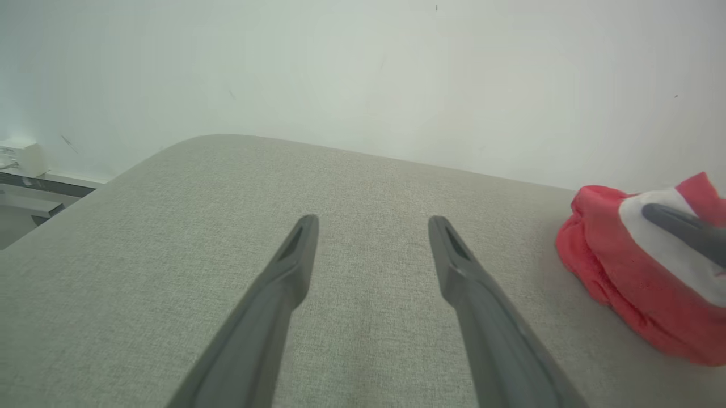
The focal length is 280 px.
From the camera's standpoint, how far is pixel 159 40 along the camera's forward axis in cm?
55.4

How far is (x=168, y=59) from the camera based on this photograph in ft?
1.874

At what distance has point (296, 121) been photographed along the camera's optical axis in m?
0.626

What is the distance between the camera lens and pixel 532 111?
59.2 cm

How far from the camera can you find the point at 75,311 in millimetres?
183

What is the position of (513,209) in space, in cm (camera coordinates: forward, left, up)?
(35.9, -20.0, -1.7)

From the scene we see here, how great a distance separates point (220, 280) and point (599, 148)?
2.637 feet

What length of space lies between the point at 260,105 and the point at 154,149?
308 millimetres

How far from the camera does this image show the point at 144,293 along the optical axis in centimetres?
20.0

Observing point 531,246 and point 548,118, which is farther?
point 548,118

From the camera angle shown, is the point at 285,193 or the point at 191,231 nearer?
the point at 191,231

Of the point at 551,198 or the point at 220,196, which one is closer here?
the point at 220,196

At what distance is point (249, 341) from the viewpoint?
0.203ft

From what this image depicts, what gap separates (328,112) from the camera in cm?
61.2

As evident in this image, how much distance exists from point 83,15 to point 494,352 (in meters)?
0.874

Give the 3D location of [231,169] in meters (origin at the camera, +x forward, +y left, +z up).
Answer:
(0.361, 0.169, 0.037)

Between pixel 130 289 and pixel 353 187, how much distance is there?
0.233 meters
